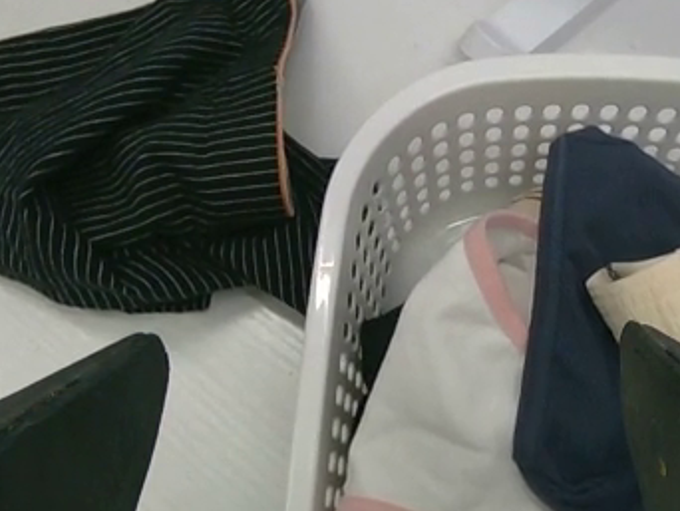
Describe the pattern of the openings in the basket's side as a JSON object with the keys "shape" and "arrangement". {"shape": "round to oval holes", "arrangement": "regular rows"}
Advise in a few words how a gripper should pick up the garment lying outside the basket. Pinch a raised fold and lift gently.
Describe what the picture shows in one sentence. A white plastic basket holding white, navy and cream fabric items sits on a white surface beside a crumpled black striped garment, with dark gripper fingers at the lower edges.
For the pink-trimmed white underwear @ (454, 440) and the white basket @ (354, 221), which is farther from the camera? The white basket.
